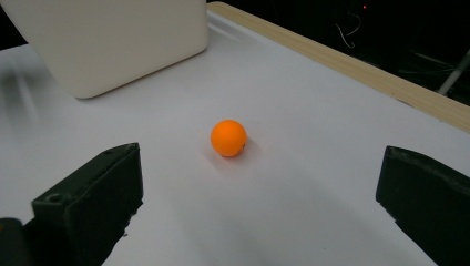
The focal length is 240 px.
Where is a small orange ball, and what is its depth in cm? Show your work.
Location: (228, 137)
Endpoints: (228, 120), (228, 156)
Apparent size = 156 - 120 = 36 px
True size: about 3.8 cm
Depth = focal length * true size / apparent size = 240 * 3.8 / 36 = 25.3 cm
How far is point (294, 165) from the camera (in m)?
0.26
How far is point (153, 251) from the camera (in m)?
0.20
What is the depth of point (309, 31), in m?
1.43
